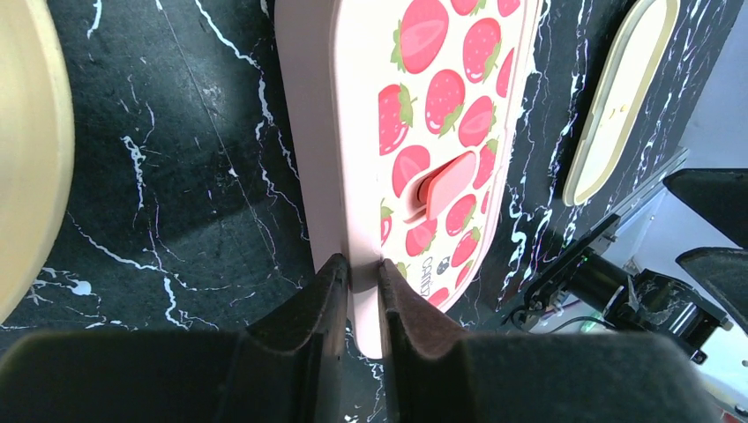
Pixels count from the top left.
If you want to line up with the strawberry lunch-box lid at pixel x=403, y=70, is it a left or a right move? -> Right, I think.
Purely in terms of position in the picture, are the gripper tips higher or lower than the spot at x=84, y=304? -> In the picture, the gripper tips appear higher than the spot at x=84, y=304.
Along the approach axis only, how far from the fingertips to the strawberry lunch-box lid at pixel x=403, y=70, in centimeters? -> 2.1 cm in the pointing direction.
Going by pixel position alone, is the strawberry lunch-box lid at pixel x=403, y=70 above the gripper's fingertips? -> Yes.
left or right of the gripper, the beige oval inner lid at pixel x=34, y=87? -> Left, that's it.
